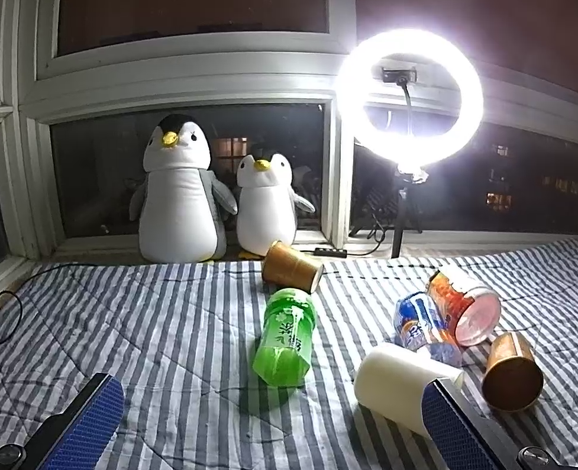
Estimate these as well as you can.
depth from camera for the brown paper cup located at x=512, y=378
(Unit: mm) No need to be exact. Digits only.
329

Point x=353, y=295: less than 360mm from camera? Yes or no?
No.

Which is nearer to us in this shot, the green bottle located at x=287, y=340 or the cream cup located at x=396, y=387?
cream cup

